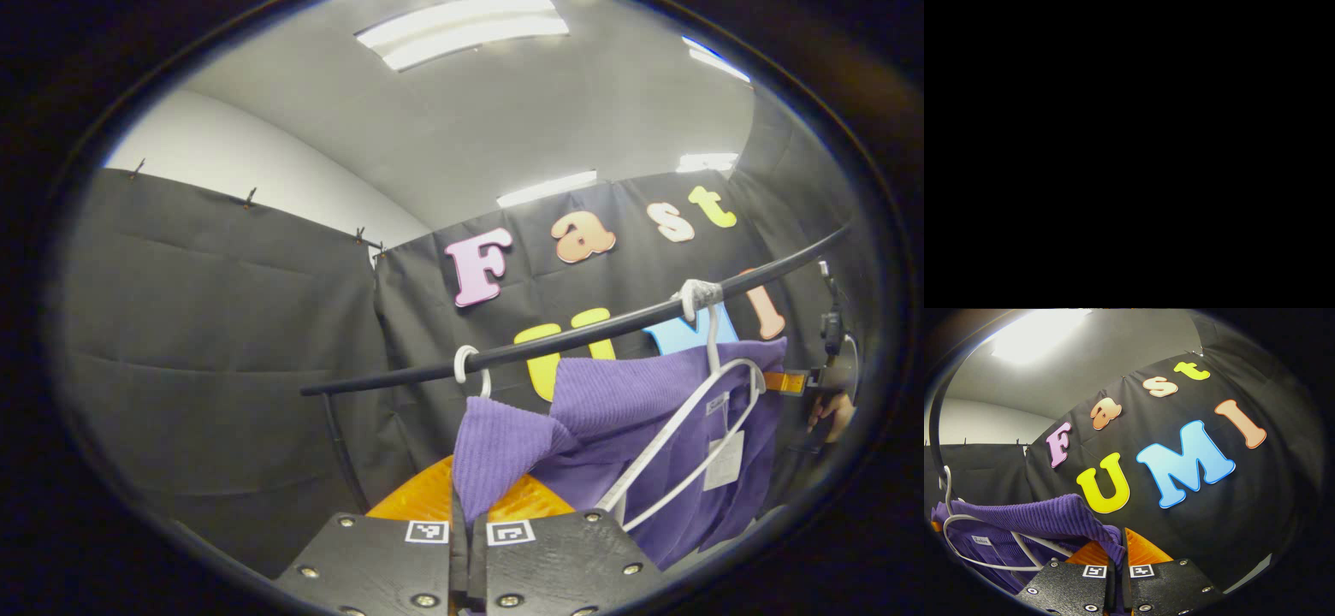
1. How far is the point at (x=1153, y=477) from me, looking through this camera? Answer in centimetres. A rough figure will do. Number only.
57
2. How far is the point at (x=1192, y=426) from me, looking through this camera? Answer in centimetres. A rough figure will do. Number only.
54
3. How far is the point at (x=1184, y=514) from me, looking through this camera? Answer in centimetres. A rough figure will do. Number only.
47
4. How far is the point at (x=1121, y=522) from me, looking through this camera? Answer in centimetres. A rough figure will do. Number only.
58
